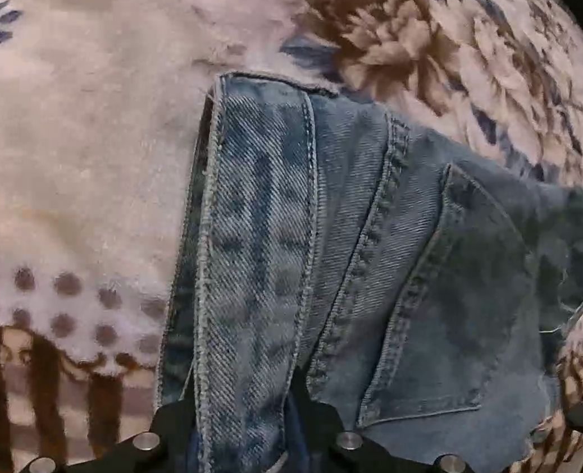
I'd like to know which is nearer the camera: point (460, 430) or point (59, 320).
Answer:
Point (59, 320) is the nearer one.
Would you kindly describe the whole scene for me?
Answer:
A blue denim garment with visible seams lies bunched and folded on a patterned fabric. The fabric beneath it has a light background with brownish flowers, dots and stripes. Dark gripper parts with metallic round details are visible along the bottom edge.
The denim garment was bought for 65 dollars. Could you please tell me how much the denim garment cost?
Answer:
65 dollars
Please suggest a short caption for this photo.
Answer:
Folded denim on a floral fabric
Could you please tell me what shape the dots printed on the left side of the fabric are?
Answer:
Round
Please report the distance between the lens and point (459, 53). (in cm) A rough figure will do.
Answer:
Its depth is about 24 centimeters.
